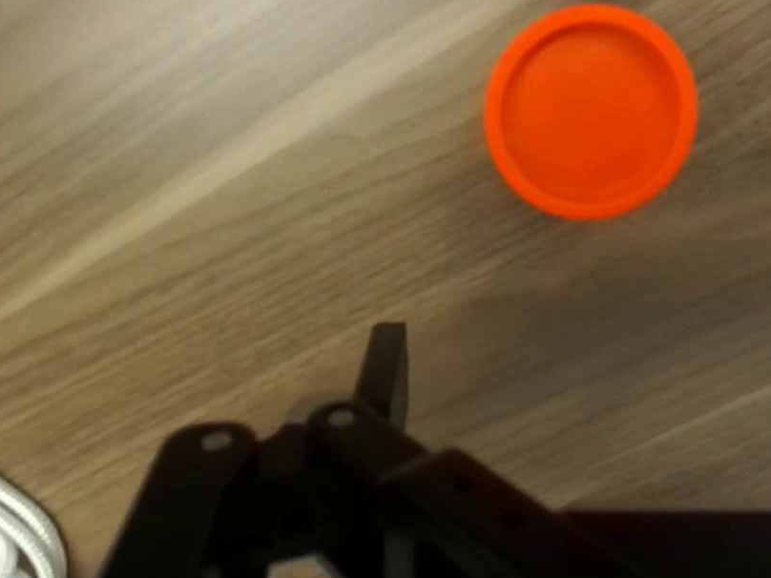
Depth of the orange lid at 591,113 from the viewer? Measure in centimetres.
I'd estimate 17.0 centimetres.

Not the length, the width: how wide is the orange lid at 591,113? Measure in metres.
0.050 metres wide.

